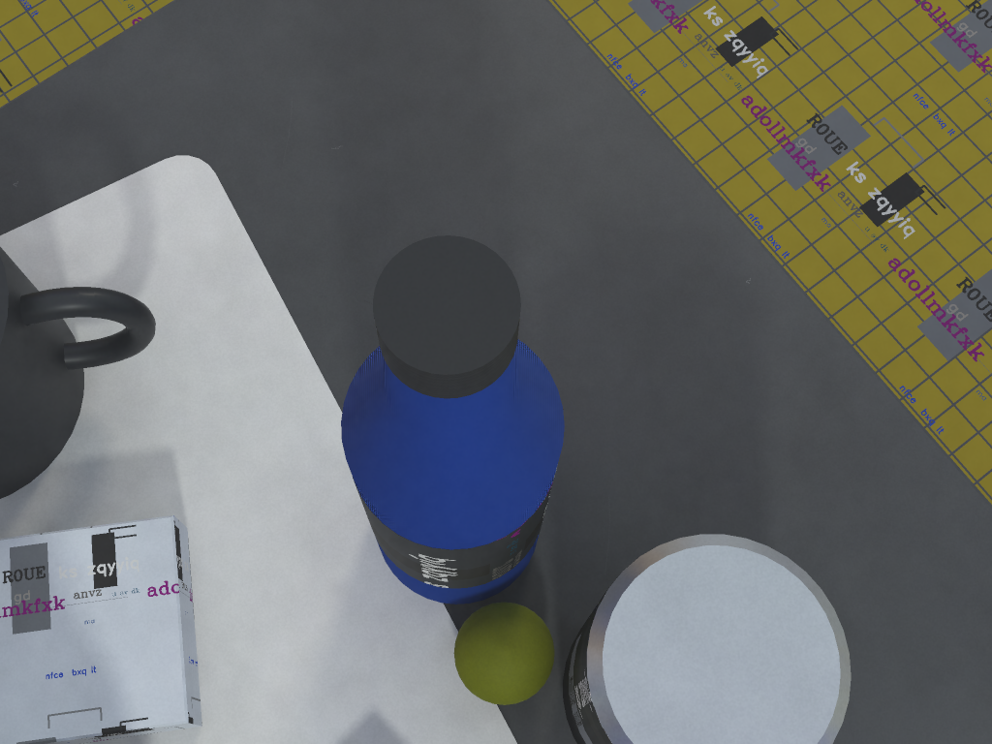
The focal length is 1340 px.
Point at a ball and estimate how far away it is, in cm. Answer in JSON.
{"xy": [504, 653], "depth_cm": 44.4}
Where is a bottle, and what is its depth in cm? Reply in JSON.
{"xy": [452, 423], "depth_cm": 30.2}
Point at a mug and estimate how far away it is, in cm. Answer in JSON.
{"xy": [52, 365], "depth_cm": 46.6}
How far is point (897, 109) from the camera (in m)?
1.554
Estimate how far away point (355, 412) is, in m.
0.346
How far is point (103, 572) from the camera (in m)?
0.458
